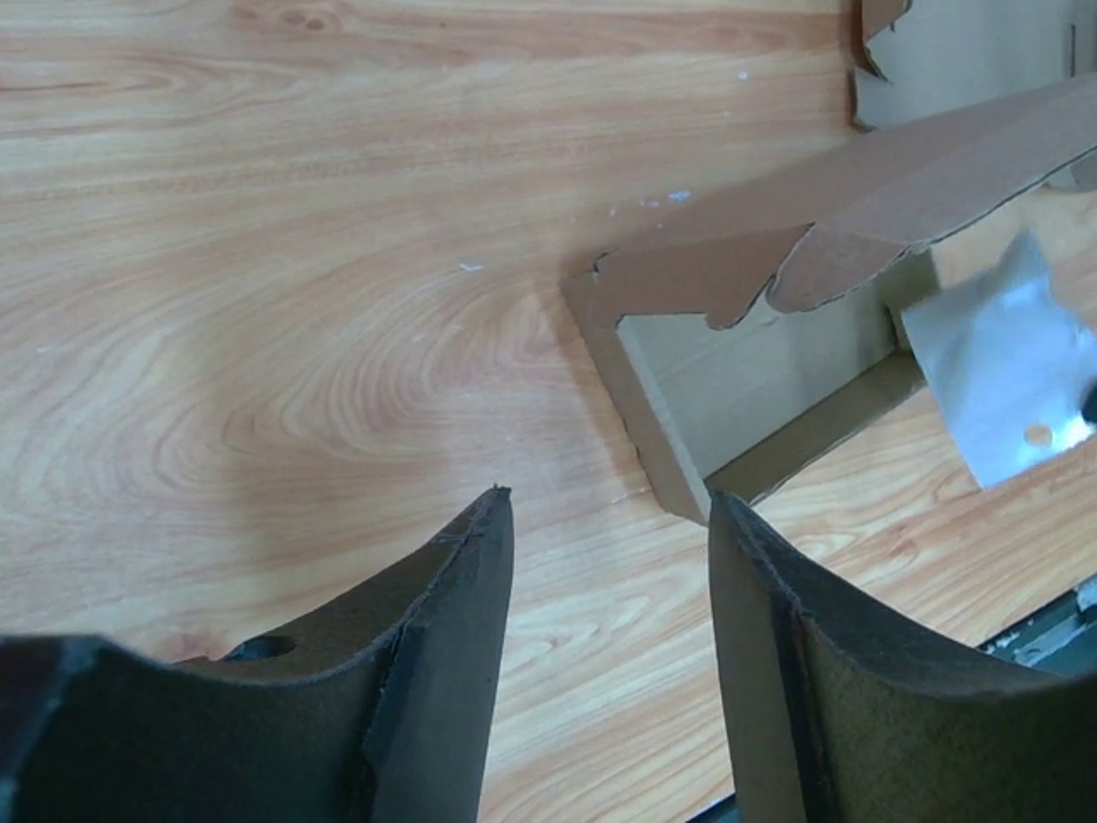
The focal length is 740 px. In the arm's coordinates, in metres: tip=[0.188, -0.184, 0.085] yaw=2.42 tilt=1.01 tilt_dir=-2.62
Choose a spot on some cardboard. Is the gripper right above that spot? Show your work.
Cardboard: pixel (746, 386)
Spot straight below the gripper: (486, 484)
Offset right in the image ≈ 0.096 m
Offset up in the image ≈ 0.034 m
Image right, in the arm's axes = (cos(yaw), sin(yaw)) = (cos(2.42), sin(2.42)) = (-0.751, 0.661)
Image up, in the arm's axes = (-sin(yaw), cos(yaw)) = (-0.661, -0.751)
Move = offset right · image right + offset up · image up = 0.096 · (-0.751, 0.661) + 0.034 · (-0.661, -0.751) = (-0.095, 0.038) m
Target = tip + move = (0.188, -0.184) + (-0.095, 0.038) = (0.093, -0.146) m
Distance to move = √((-0.095)² + 0.038²) = 0.102 m
Lined up (within 0.02 m)? 0.102 ≥ 0.02, so no
